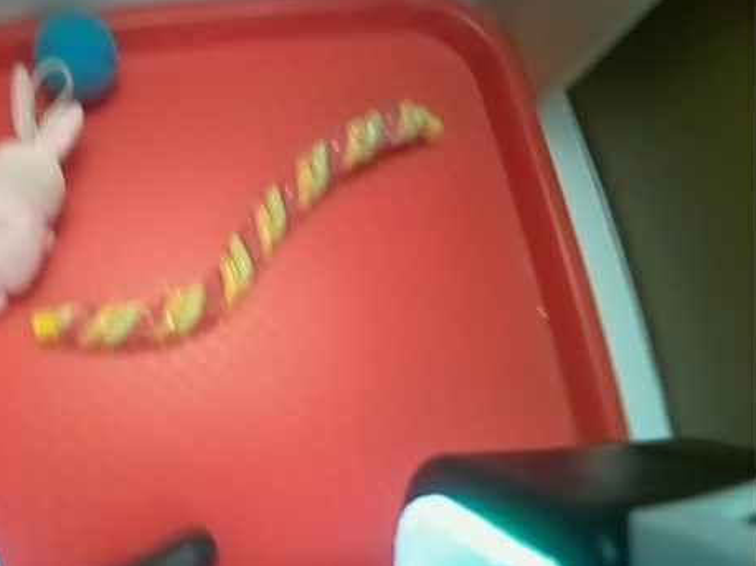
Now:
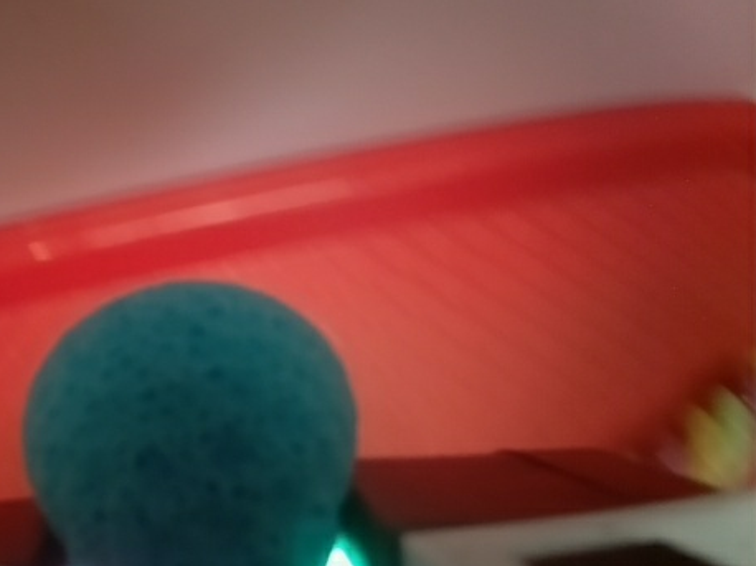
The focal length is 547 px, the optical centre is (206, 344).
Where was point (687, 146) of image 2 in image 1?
[383, 18]
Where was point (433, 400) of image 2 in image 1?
[234, 126]
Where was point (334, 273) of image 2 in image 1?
[189, 64]
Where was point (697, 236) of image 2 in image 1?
[391, 66]
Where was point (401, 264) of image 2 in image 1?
[224, 64]
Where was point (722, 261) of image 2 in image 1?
[406, 79]
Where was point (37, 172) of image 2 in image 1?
[44, 5]
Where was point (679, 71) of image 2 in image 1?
out of view
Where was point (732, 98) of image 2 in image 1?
out of view
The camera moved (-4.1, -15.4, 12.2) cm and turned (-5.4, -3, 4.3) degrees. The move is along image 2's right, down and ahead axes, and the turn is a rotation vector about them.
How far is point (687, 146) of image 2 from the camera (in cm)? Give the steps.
In image 1: (383, 18)
Lens distortion: too large to triangulate
Depth ≈ 14.1 cm
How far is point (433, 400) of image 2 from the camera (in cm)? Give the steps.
In image 1: (234, 126)
Lens distortion: small
Corrected for the turn = (234, 126) rotated by (5.4, 3, -4.3) degrees = (245, 60)
Disparity in y = 60 - 400 = -340 px
Pixels from centre = 60 - 344 = -284 px
Depth = (focal length * move down - pixels from centre * move ahead) / disparity = (547 * (-15.4) - (-284) * 12.2) / (-340) = (-8423.8 - (-3464.8)) / (-340) = -4959 / (-340) = 14.6 cm
